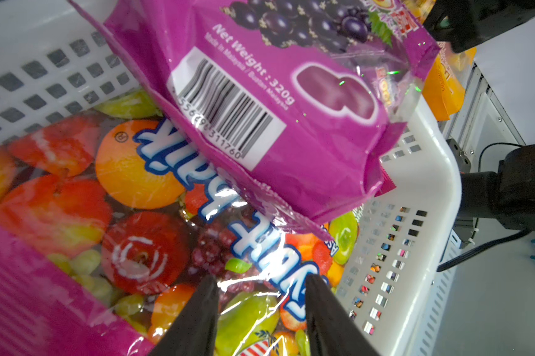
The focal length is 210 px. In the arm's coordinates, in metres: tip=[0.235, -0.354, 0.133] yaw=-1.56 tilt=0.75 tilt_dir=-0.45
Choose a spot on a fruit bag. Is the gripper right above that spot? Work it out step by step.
Fruit bag: at (88, 209)
Spot straight below the gripper: (237, 266)
Gap right in the image ≈ -0.077 m
Gap up in the image ≈ 0.033 m
Image right, in the arm's axes = (cos(yaw), sin(yaw)) = (cos(-1.56), sin(-1.56)) = (0.011, -1.000)
Image up, in the arm's axes = (-sin(yaw), cos(yaw)) = (1.000, 0.011)
Move = gap right × image right + gap up × image up = -0.077 × (0.011, -1.000) + 0.033 × (1.000, 0.011) = (0.032, 0.077) m
Target = tip + move = (0.235, -0.354) + (0.032, 0.077) = (0.267, -0.277) m
Length of the move = √(0.032² + 0.077²) = 0.083 m
Lined up (within 0.02 m)? 0.083 ≥ 0.02, so no
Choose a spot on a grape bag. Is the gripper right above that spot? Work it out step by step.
Grape bag: at (281, 80)
Spot straight below the gripper: (237, 266)
Gap right in the image ≈ -0.002 m
Gap up in the image ≈ 0.079 m
Image right, in the arm's axes = (cos(yaw), sin(yaw)) = (cos(-1.56), sin(-1.56)) = (0.011, -1.000)
Image up, in the arm's axes = (-sin(yaw), cos(yaw)) = (1.000, 0.011)
Move = gap right × image right + gap up × image up = -0.002 × (0.011, -1.000) + 0.079 × (1.000, 0.011) = (0.079, 0.003) m
Target = tip + move = (0.235, -0.354) + (0.079, 0.003) = (0.314, -0.351) m
Length of the move = √(0.079² + 0.003²) = 0.079 m
Lined up (within 0.02 m)? 0.079 ≥ 0.02, so no
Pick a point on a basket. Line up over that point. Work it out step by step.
Basket: at (426, 184)
Spot straight below the gripper: (237, 266)
Gap right in the image ≈ 0.185 m
Gap up in the image ≈ 0.053 m
Image right, in the arm's axes = (cos(yaw), sin(yaw)) = (cos(-1.56), sin(-1.56)) = (0.011, -1.000)
Image up, in the arm's axes = (-sin(yaw), cos(yaw)) = (1.000, 0.011)
Move = gap right × image right + gap up × image up = 0.185 × (0.011, -1.000) + 0.053 × (1.000, 0.011) = (0.055, -0.184) m
Target = tip + move = (0.235, -0.354) + (0.055, -0.184) = (0.290, -0.538) m
Length of the move = √(0.055² + (-0.184)²) = 0.192 m
Lined up before the move (within 0.02 m)? 0.192 ≥ 0.02, so no
